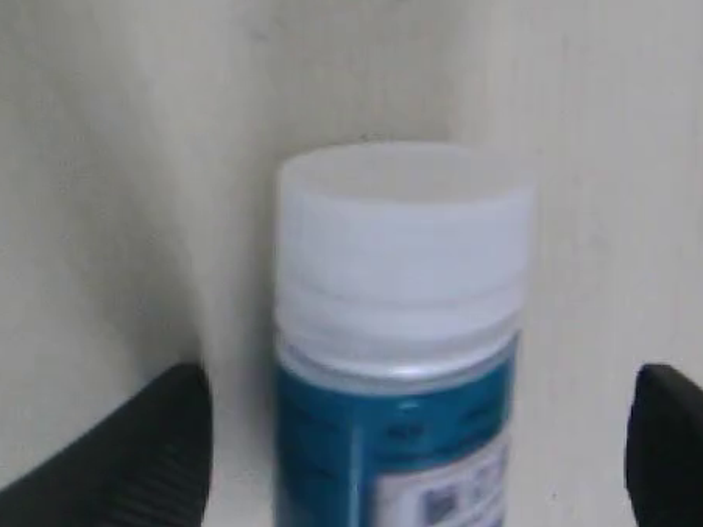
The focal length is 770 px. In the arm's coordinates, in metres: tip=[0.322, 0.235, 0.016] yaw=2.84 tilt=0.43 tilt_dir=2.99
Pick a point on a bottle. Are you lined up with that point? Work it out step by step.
Bottle: at (401, 370)
Going straight down, the gripper lands at: (428, 415)
Error right in the image: about -0.010 m
Error up in the image: about 0.017 m
Image right, in the arm's axes = (cos(yaw), sin(yaw)) = (cos(2.84), sin(2.84)) = (-0.955, 0.297)
Image up, in the arm's axes = (-sin(yaw), cos(yaw)) = (-0.297, -0.955)
Move = error right * image right + error up * image up = -0.010 * (-0.955, 0.297) + 0.017 * (-0.297, -0.955) = (0.005, -0.019) m
Goal = tip + move = (0.322, 0.235) + (0.005, -0.019) = (0.327, 0.216) m
Distance to move = sqrt(0.005^2 + (-0.019)^2) = 0.01965 m
Lined up (within 0.02 m)? 0.01965 < 0.02, so yes
